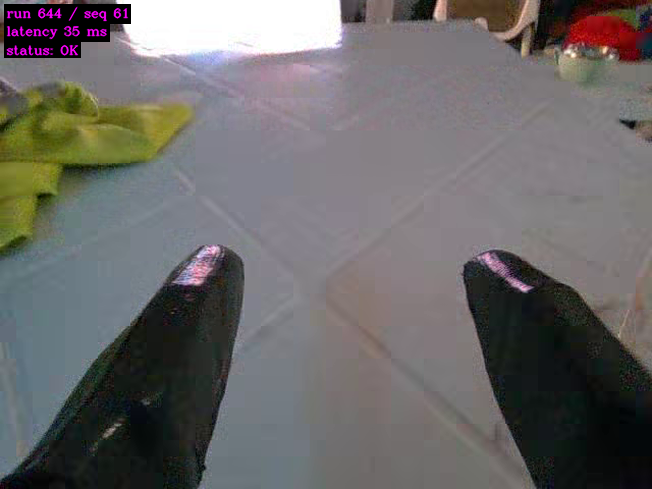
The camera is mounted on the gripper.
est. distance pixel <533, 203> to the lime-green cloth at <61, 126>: 32 cm
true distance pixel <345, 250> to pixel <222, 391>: 14 cm
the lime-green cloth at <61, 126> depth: 29 cm
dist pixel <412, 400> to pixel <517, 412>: 7 cm
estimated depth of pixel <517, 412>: 8 cm
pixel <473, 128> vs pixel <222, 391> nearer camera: Pixel <222, 391>
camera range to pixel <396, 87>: 42 cm
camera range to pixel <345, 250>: 21 cm
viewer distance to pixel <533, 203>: 25 cm
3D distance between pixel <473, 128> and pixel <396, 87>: 12 cm
